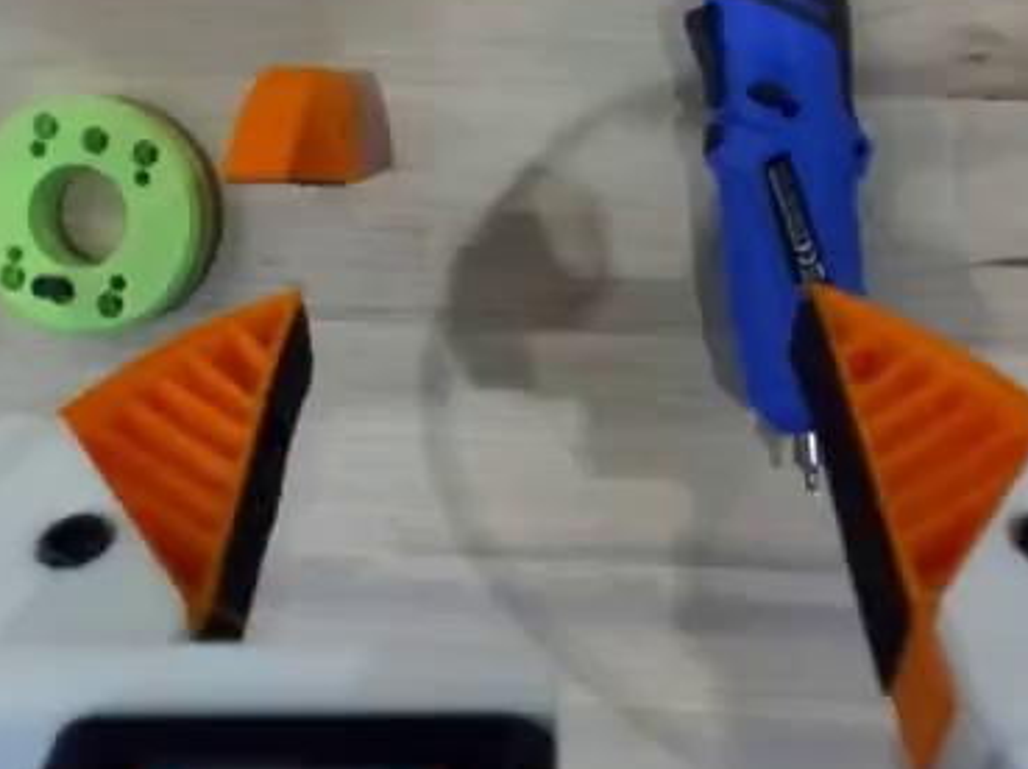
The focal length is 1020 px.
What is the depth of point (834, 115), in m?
0.337
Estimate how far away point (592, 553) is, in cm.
39.2
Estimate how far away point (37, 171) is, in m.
0.372
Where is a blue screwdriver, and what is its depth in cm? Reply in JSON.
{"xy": [773, 118], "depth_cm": 33.6}
